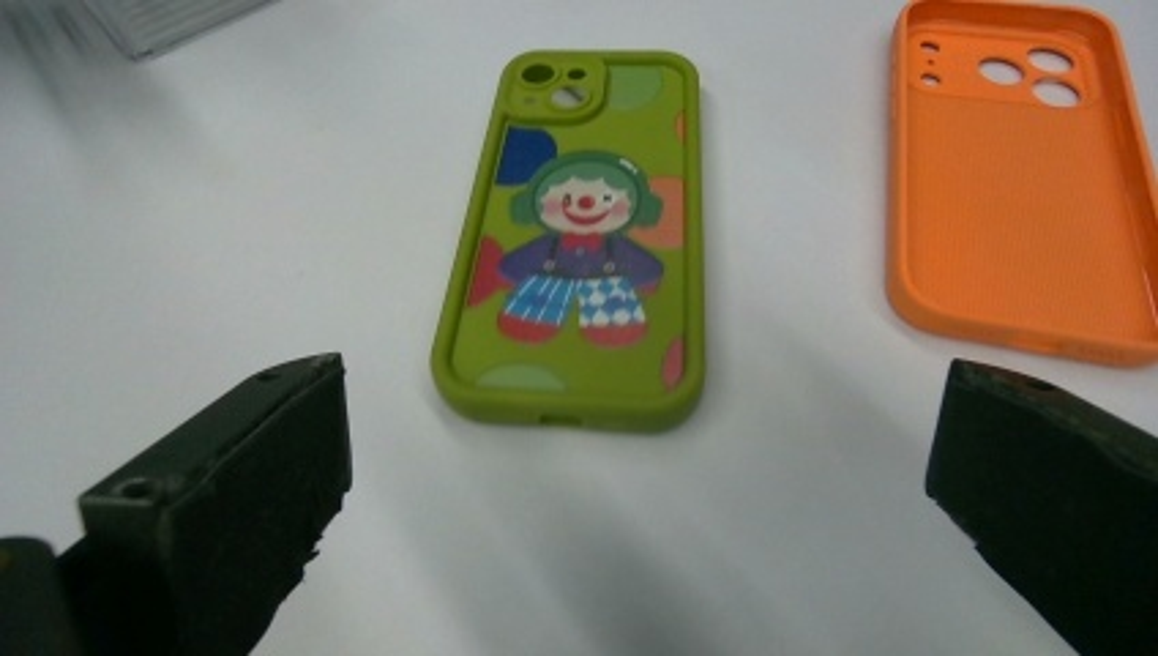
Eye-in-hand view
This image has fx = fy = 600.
I want to know how far the orange case @ (1022, 228) is from the camera.
I'd say 18.6 cm.
I want to know how far the green clown phone case @ (569, 340) is from the camera.
I'd say 16.7 cm.
I need the width of the green clown phone case @ (569, 340).
Maybe 7.5 cm.
